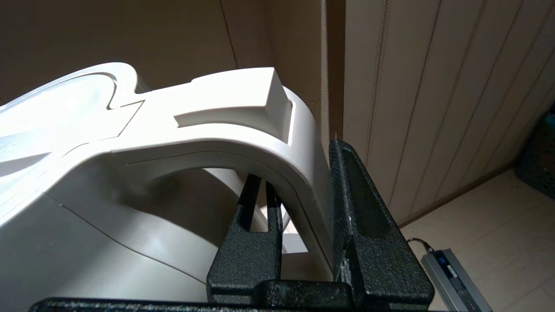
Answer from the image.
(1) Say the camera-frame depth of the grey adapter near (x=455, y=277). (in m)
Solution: 0.932 m
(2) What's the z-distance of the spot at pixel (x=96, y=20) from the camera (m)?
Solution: 0.298 m
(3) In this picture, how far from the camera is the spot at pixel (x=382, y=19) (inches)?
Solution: 17.4 in
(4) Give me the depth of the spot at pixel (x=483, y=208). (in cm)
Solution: 114.2 cm
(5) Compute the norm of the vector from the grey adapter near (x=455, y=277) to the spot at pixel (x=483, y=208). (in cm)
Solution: 37.9 cm
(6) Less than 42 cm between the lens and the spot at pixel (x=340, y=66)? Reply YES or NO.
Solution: YES
